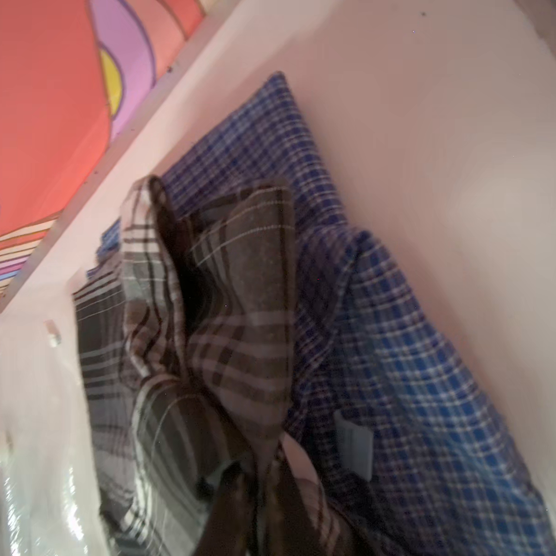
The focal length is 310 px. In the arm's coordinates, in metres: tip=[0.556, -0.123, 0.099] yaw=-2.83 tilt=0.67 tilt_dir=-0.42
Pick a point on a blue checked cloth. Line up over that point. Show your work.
Blue checked cloth: at (425, 512)
Where the gripper would land: (342, 372)
Offset right in the image ≈ 0.042 m
Offset up in the image ≈ -0.035 m
Image right, in the arm's axes = (cos(yaw), sin(yaw)) = (cos(-2.83), sin(-2.83)) = (-0.952, -0.307)
Image up, in the arm's axes = (-sin(yaw), cos(yaw)) = (0.307, -0.952)
Move = offset right · image right + offset up · image up = 0.042 · (-0.952, -0.307) + (-0.035) · (0.307, -0.952) = (-0.051, 0.020) m
New position = tip + move = (0.556, -0.123) + (-0.051, 0.020) = (0.505, -0.103) m
Length of the move = √((-0.051)² + 0.020²) = 0.055 m
Already lined up (within 0.02 m)? 0.055 ≥ 0.02, so no
